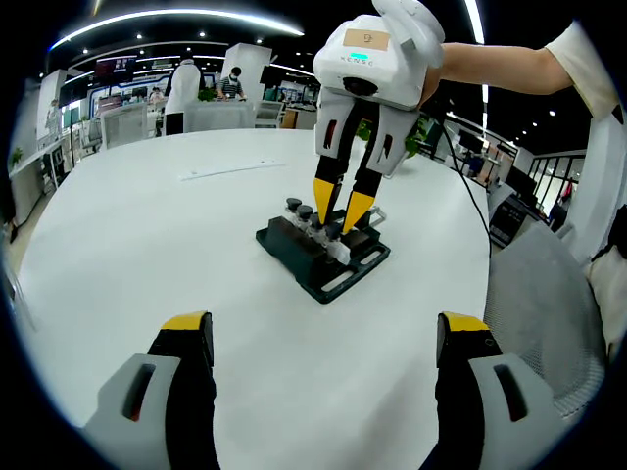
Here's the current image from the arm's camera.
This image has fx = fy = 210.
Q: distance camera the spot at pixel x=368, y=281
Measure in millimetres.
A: 247 mm
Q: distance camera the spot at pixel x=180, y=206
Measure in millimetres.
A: 295 mm
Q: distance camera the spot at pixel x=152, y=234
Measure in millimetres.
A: 223 mm
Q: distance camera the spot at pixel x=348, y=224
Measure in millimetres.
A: 195 mm
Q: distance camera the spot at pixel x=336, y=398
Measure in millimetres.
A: 123 mm
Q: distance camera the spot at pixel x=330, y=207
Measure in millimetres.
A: 199 mm
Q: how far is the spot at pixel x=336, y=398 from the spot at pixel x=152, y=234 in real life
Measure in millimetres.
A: 299 mm
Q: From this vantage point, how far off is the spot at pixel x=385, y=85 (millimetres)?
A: 97 mm
